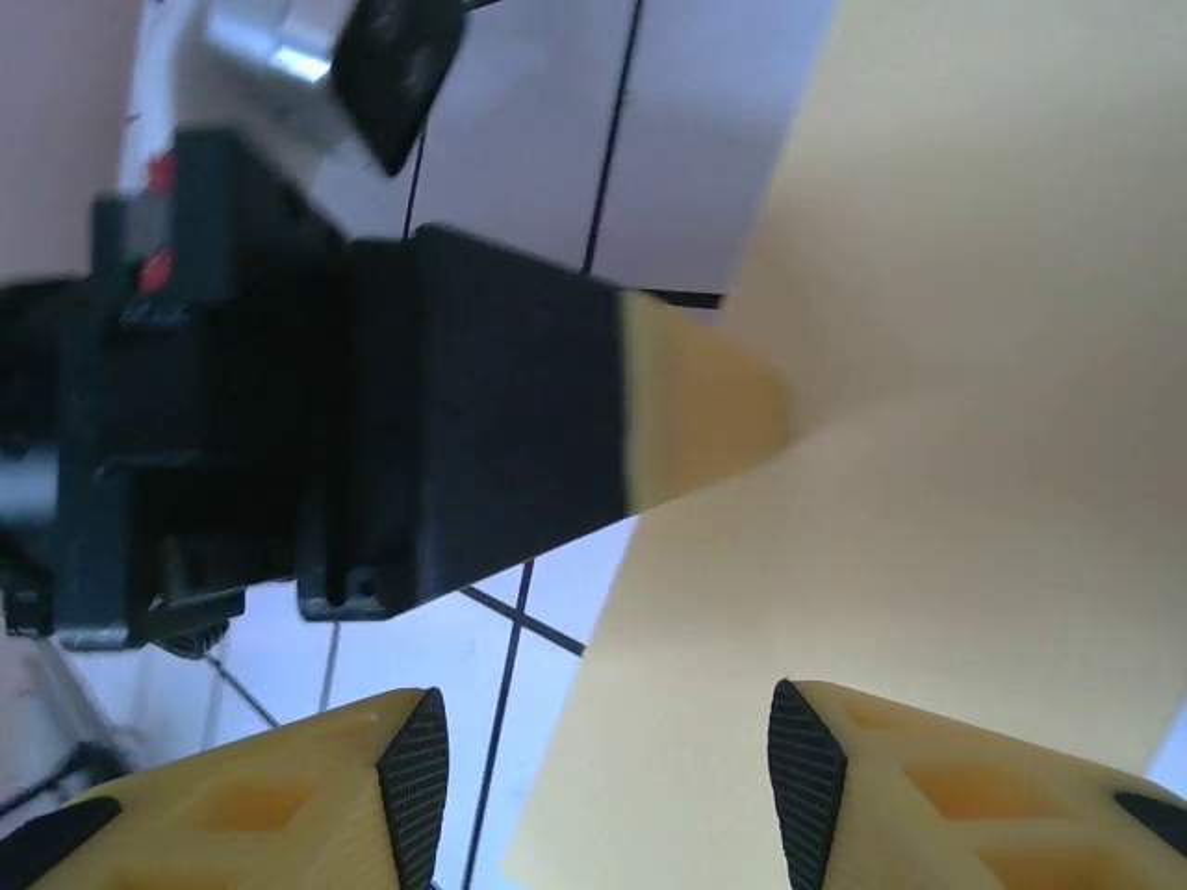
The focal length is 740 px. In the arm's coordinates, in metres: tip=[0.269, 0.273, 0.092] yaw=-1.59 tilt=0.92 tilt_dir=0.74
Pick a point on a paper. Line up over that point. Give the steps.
Paper: at (946, 520)
Going straight down, the gripper lands at: (872, 655)
Error right in the image ≈ 0.017 m
Error up in the image ≈ 0.027 m
Image right, in the arm's axes = (cos(yaw), sin(yaw)) = (cos(-1.59), sin(-1.59)) = (-0.019, -1.000)
Image up, in the arm's axes = (-sin(yaw), cos(yaw)) = (1.000, -0.019)
Move = error right × image right + error up × image up = 0.017 × (-0.019, -1.000) + 0.027 × (1.000, -0.019) = (0.027, -0.018) m
Target = tip + move = (0.269, 0.273) + (0.027, -0.018) = (0.296, 0.255) m
Distance to move = √(0.027² + (-0.018)²) = 0.032 m
Lined up before the move (within 0.02 m)? 0.032 ≥ 0.02, so no
